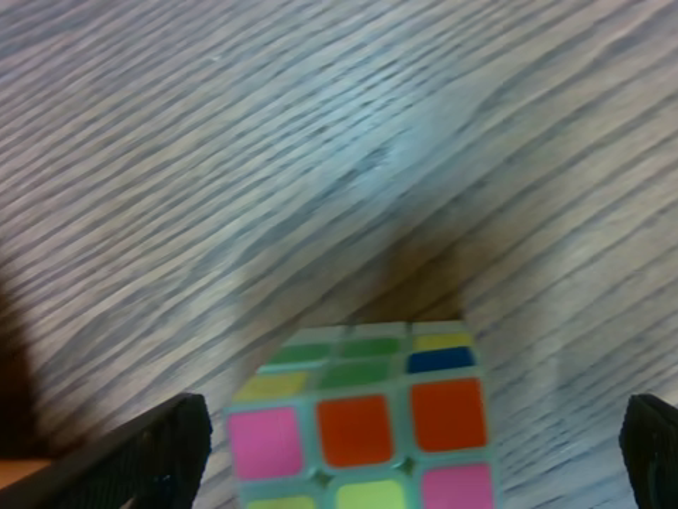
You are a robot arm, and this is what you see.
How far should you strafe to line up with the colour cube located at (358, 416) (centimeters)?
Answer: 1.0 centimeters left
